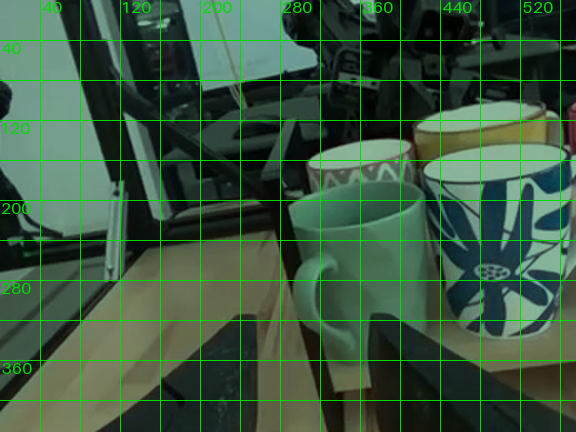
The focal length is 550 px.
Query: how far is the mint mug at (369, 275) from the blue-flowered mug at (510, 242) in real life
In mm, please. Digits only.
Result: 81
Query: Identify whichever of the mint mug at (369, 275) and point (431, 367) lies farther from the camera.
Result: mint mug at (369, 275)
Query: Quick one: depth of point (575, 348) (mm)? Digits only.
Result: 327
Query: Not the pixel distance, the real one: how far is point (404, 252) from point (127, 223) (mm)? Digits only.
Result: 555
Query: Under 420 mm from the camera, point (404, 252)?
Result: yep
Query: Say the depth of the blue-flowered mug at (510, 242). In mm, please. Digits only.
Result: 312
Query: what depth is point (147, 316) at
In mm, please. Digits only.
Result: 585
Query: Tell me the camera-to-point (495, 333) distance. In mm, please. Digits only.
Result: 342
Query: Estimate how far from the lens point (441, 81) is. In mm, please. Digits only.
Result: 537
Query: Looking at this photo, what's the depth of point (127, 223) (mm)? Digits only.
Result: 784
